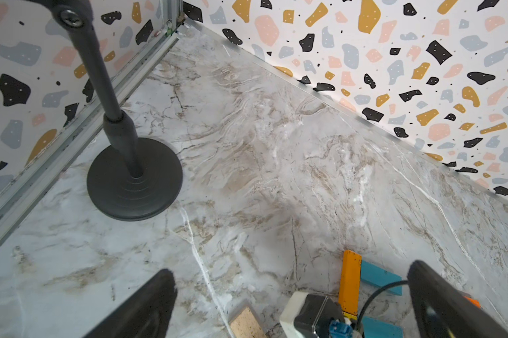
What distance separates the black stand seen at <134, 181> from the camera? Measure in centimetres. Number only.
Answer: 30.6
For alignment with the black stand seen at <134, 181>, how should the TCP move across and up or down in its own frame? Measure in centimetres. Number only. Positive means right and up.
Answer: (-20.1, -8.5)
